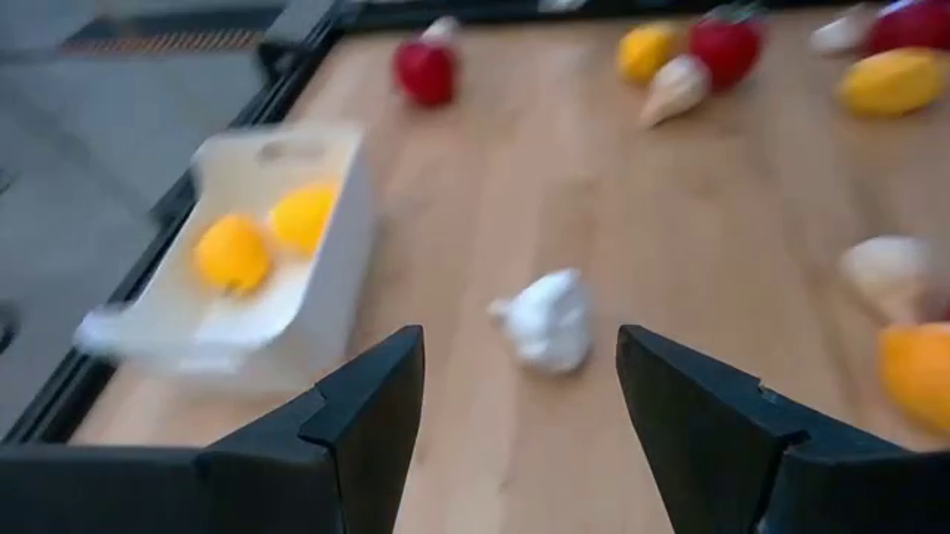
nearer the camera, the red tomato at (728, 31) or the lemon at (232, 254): the lemon
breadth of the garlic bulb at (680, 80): 4.3cm
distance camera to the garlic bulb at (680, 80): 42.0cm
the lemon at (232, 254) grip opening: 5.4cm
